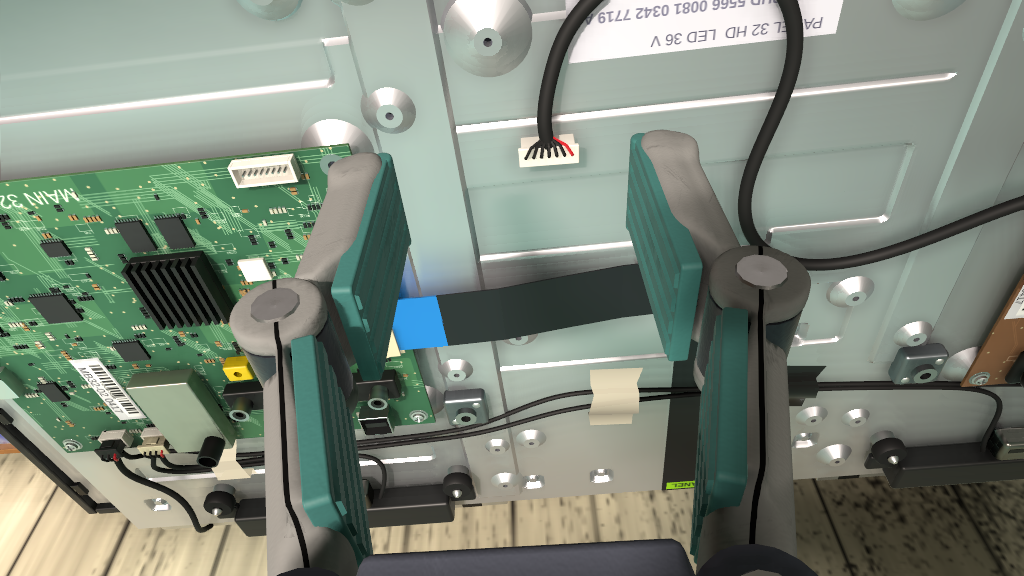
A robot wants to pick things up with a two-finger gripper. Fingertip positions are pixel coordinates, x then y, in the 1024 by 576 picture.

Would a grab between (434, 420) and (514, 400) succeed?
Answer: No

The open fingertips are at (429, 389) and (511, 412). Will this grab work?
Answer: No

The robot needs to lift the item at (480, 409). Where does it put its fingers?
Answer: [[462, 374], [476, 426]]

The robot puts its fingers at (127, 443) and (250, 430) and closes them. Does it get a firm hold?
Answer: Yes

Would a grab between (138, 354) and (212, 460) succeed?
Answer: Yes

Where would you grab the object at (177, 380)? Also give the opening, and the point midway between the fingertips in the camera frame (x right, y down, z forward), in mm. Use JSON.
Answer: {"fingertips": [[105, 394], [260, 440]], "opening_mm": 69, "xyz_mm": [-151, 60, 298]}

